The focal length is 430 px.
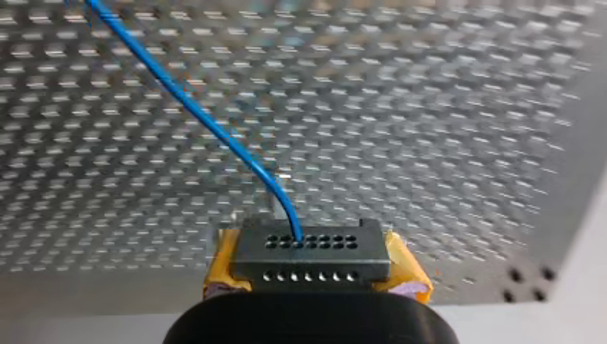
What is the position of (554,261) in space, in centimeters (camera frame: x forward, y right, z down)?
(38.6, 22.2, 6.9)

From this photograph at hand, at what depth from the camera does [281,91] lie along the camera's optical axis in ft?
0.923

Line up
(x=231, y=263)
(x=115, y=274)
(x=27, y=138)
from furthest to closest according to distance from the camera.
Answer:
(x=115, y=274) → (x=27, y=138) → (x=231, y=263)

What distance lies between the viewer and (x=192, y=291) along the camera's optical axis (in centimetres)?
40.0

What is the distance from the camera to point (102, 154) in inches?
12.04

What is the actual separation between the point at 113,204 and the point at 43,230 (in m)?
0.068

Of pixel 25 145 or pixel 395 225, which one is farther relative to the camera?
pixel 395 225

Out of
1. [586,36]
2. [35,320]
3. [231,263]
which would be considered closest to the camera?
[231,263]

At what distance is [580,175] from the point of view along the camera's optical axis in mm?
328

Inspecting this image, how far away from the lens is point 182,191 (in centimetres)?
32.9

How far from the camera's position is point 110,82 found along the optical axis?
0.273 meters

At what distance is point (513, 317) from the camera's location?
1.437ft

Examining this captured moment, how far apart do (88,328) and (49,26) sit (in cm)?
30.4

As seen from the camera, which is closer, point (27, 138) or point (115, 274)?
point (27, 138)

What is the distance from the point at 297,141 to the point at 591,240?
10.78 inches

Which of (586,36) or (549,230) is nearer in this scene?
(586,36)

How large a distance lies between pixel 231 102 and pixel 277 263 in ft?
0.631

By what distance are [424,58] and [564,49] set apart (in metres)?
0.087

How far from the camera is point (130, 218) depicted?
13.54 inches

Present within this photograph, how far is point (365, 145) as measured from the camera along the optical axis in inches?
12.13

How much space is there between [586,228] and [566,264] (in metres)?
0.044

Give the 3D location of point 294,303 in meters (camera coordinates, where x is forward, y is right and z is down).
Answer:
(0.082, -0.002, 0.023)

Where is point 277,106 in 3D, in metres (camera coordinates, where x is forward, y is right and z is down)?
(0.287, -0.019, -0.052)
